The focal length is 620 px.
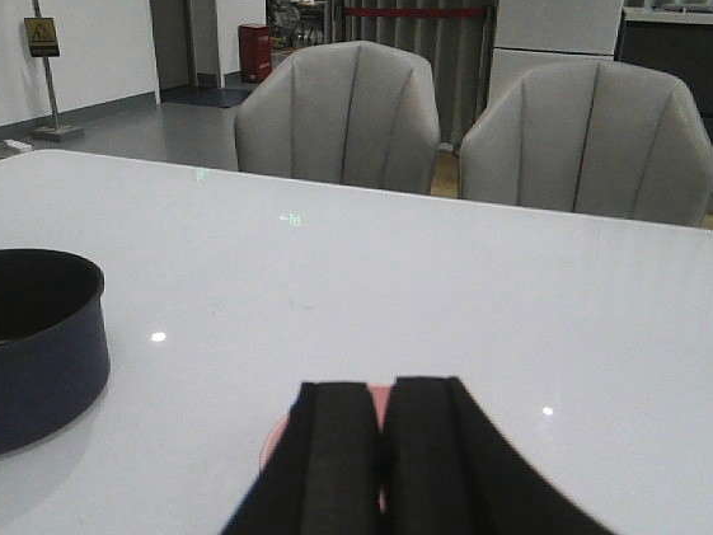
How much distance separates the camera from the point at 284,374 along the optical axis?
522 mm

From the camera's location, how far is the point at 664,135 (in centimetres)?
115.9

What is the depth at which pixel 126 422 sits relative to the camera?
1.526 ft

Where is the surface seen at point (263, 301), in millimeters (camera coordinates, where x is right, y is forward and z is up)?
(-94, 635, -35)

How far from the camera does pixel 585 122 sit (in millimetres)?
1255

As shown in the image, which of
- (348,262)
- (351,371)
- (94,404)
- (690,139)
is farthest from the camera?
(690,139)

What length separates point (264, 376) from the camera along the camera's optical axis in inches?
20.37

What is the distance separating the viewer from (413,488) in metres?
0.08

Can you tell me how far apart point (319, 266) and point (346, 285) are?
0.184 ft

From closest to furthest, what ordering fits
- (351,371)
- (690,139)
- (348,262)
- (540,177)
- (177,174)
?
1. (351,371)
2. (348,262)
3. (177,174)
4. (690,139)
5. (540,177)

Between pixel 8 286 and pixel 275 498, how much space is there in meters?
0.54

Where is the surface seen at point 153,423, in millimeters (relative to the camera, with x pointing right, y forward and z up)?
(-148, 464, -114)

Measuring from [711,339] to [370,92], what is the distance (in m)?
0.98

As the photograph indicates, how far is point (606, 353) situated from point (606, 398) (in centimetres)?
6.8

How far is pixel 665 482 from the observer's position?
1.374 ft

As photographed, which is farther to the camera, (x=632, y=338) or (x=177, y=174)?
(x=177, y=174)

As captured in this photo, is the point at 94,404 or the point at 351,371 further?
the point at 351,371

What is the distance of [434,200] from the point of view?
93.0 cm

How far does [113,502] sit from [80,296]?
7.86 inches

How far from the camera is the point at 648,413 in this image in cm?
48.5

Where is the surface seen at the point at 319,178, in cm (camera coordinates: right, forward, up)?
(-8.7, 146.6, 20.9)

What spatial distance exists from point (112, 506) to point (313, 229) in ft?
1.56

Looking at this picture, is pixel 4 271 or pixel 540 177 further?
pixel 540 177
